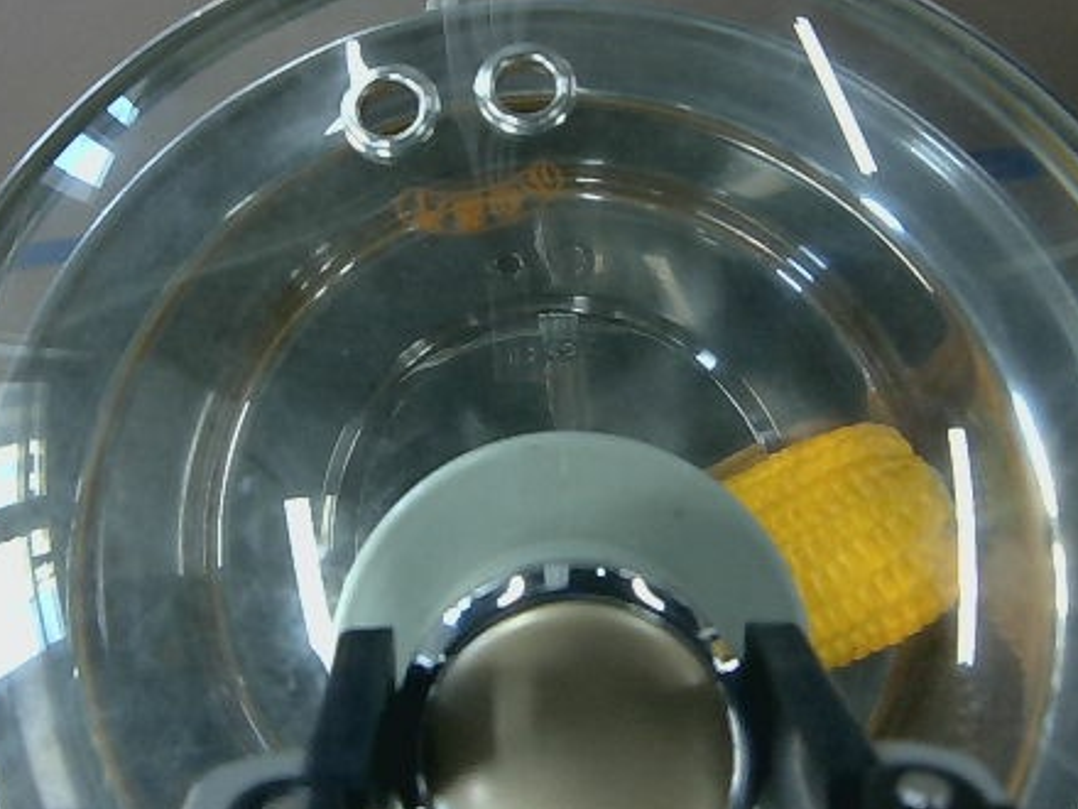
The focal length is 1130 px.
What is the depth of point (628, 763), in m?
0.14
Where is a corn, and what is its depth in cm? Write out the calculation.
Pixel: (846, 540)
Edge pixels: (807, 438), (917, 632)
Size in pixels = √((917 − 807)² + (632 − 438)²) = 223 px
True size ≈ 4.6 cm
Depth = focal length × true size ÷ size in pixels = 1130 × 4.6 ÷ 223 = 23.3 cm
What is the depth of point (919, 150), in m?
0.23
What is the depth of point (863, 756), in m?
0.12
